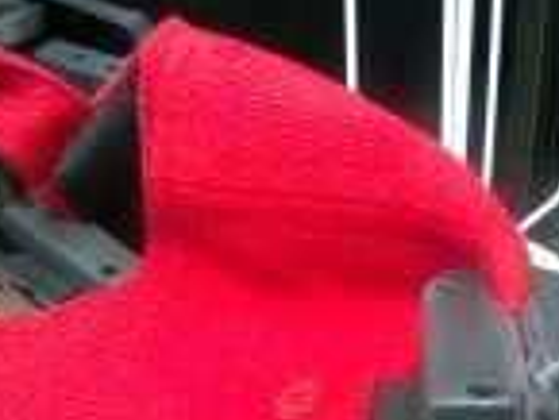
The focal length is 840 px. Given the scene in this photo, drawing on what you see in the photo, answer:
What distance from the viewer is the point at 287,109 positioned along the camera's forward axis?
4.32 inches

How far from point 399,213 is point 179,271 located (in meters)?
0.03

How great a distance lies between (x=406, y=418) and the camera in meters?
0.09

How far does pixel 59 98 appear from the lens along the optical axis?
20.2cm

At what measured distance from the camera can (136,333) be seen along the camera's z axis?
0.12 meters

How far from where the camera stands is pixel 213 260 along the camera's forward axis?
120mm

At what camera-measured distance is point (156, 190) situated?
11.5 centimetres

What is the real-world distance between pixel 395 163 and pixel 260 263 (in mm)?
25

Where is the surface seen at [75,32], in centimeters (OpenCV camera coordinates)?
(-5.3, -4.7, 24.4)

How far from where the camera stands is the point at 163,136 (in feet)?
0.37

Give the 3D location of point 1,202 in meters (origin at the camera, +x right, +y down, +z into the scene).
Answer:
(-0.058, -0.001, 0.193)

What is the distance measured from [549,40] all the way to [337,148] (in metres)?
1.61

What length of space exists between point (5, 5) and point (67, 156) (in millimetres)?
70

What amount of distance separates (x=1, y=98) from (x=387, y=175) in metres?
0.12

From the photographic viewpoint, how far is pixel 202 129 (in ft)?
0.36

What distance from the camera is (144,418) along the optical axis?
11.1cm

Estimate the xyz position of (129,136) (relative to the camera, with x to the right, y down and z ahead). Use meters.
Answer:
(-0.028, -0.014, 0.173)

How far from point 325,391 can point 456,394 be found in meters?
0.04
